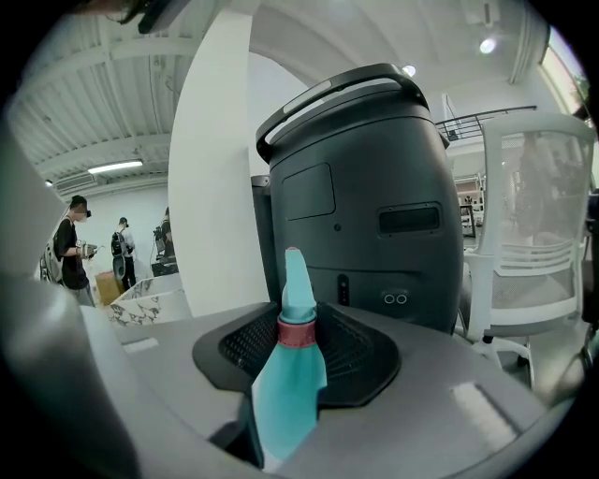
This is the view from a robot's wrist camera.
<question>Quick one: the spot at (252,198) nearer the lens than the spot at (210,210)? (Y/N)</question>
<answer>N</answer>
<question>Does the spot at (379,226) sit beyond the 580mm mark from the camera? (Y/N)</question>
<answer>N</answer>
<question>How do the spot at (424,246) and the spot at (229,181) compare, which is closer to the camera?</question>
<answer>The spot at (424,246)</answer>
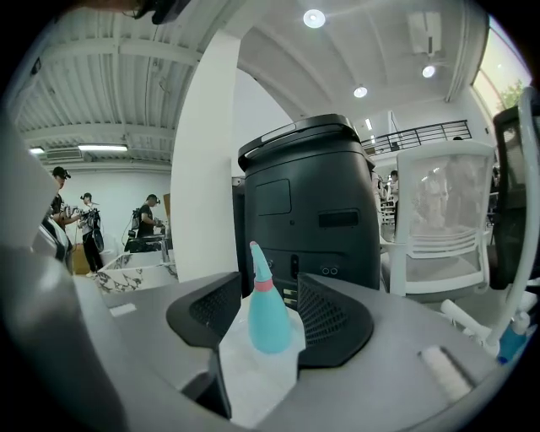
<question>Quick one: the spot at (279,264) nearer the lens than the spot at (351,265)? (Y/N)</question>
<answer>N</answer>
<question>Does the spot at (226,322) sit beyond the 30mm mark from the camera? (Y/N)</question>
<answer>Y</answer>
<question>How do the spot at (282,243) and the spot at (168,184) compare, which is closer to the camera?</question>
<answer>The spot at (282,243)</answer>
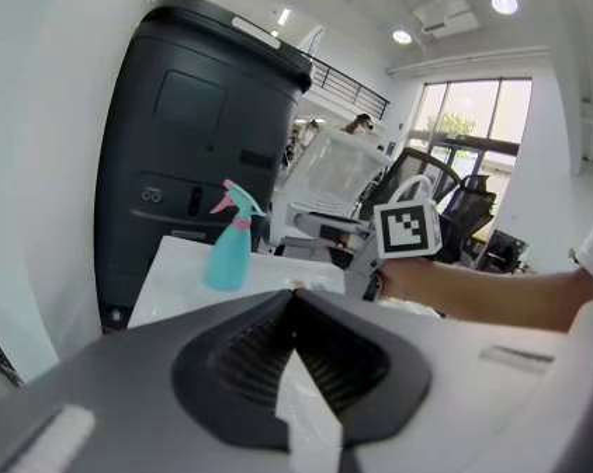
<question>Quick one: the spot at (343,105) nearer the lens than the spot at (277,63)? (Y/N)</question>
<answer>N</answer>
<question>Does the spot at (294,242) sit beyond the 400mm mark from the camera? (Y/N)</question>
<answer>Y</answer>
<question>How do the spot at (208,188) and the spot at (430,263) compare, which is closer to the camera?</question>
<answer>The spot at (430,263)</answer>
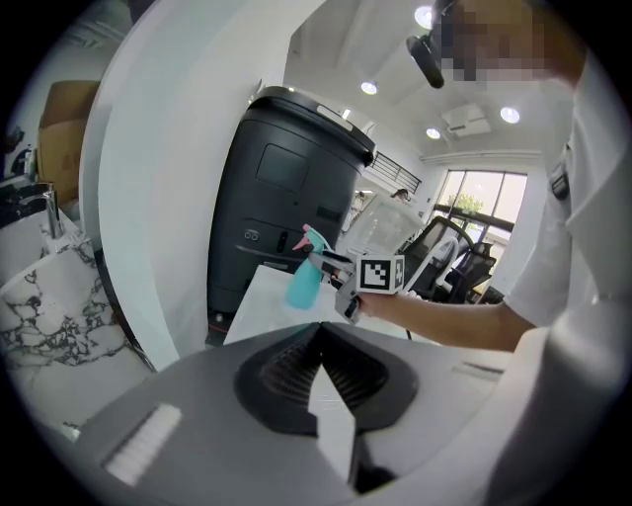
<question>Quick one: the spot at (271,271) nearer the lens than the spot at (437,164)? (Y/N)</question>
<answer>Y</answer>
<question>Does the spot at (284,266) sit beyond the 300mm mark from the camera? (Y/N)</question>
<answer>Y</answer>
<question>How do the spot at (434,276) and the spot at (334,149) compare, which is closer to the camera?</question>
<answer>The spot at (334,149)</answer>
